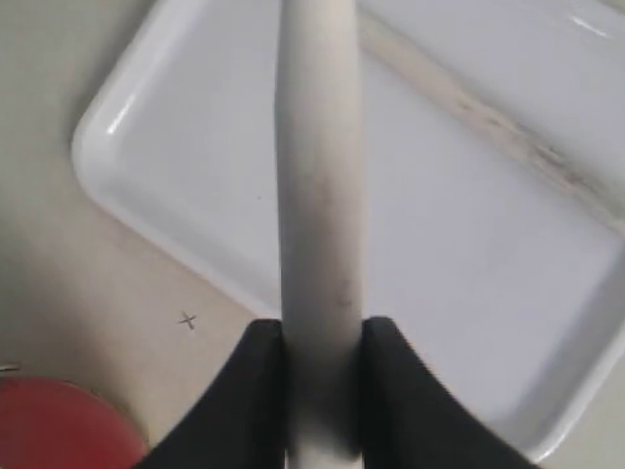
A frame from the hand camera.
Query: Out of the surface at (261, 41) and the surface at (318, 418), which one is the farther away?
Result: Looks like the surface at (261, 41).
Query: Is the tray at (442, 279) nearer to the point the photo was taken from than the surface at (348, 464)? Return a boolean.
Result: False
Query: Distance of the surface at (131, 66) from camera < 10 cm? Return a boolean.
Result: False
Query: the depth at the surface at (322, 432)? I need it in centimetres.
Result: The surface at (322, 432) sits about 9.9 cm away.
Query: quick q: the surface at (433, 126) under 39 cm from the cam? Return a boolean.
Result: True
